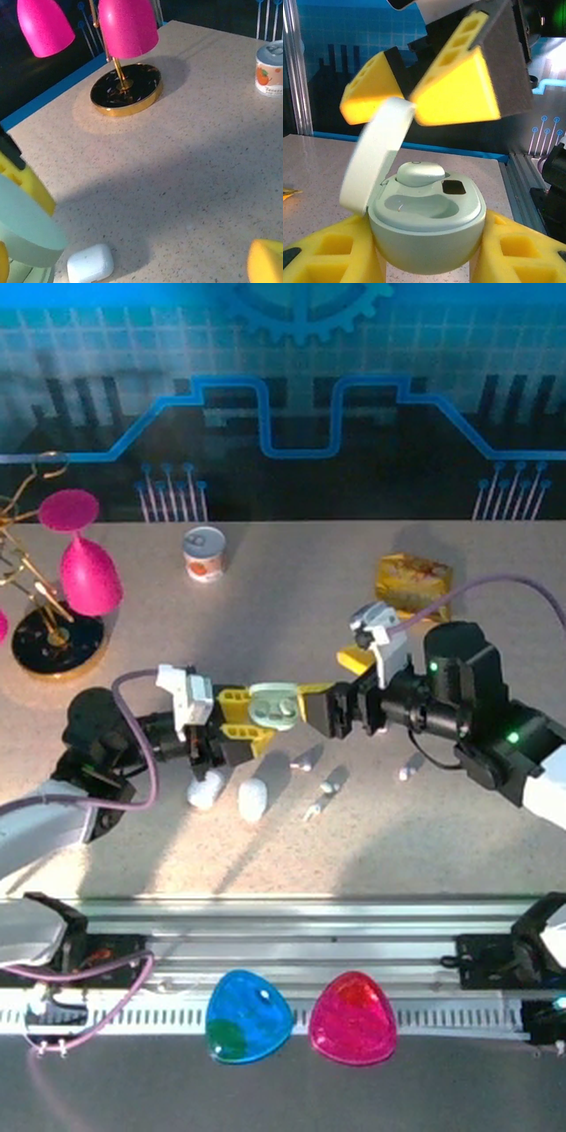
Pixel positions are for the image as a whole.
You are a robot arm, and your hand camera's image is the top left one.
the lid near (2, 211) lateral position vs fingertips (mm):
left by 43
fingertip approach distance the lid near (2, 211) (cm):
1
